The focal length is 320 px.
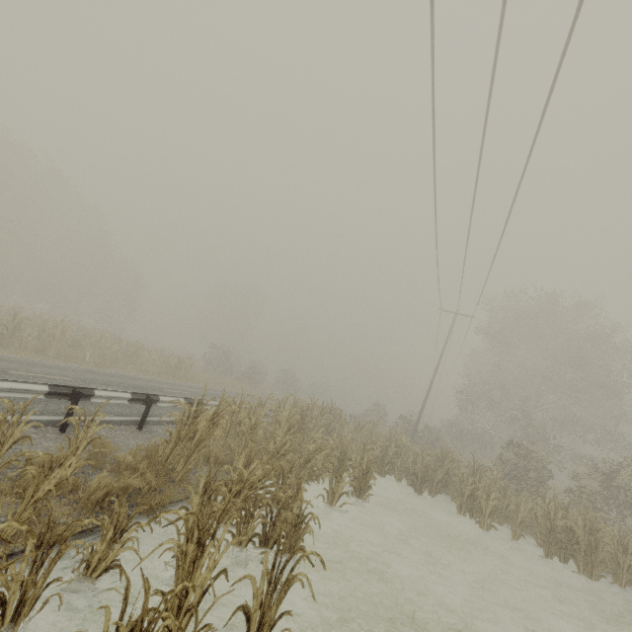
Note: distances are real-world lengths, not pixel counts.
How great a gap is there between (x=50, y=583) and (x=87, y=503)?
68.5 inches

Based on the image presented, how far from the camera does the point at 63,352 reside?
15859 millimetres

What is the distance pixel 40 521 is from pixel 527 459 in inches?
784

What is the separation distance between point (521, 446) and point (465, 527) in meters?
9.70

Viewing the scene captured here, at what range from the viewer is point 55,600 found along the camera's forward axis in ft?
11.1

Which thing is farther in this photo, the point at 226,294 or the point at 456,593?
the point at 226,294

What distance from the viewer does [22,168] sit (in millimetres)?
33656

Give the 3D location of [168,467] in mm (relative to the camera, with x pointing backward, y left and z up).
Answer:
(-5973, 2790, -2865)

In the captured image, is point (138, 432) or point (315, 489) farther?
point (315, 489)

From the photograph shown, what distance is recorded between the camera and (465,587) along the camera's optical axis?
7.42m

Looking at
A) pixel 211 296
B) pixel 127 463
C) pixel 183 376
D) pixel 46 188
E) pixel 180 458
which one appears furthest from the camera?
pixel 211 296

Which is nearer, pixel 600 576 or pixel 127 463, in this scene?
pixel 127 463

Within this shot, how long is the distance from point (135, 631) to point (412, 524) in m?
10.2

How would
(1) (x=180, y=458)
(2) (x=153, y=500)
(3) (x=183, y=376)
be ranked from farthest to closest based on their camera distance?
(3) (x=183, y=376)
(1) (x=180, y=458)
(2) (x=153, y=500)

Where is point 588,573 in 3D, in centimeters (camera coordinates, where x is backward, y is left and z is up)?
(-892, -768, -726)

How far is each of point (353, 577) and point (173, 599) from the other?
4613 mm

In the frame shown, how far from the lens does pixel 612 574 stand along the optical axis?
9.09 m

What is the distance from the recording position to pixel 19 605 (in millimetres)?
2879

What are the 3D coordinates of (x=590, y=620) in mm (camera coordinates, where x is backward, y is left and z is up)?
(-7328, -6355, -7065)

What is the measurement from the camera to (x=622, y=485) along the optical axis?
14.3 metres

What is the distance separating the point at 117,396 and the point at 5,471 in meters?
3.28
